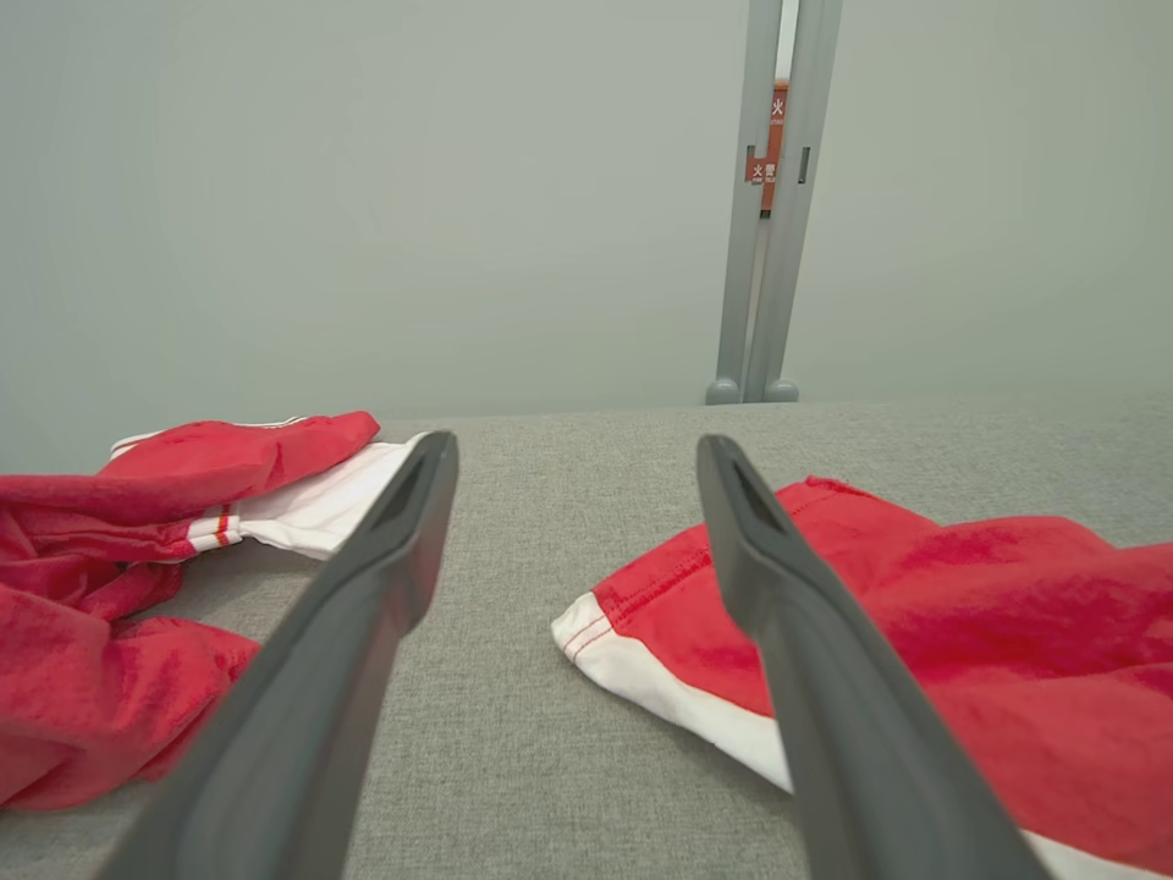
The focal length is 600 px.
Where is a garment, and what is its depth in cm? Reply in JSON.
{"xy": [1, 698], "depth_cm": 15.0}
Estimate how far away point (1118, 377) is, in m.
0.72
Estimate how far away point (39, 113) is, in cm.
55.8
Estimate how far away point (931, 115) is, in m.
0.57
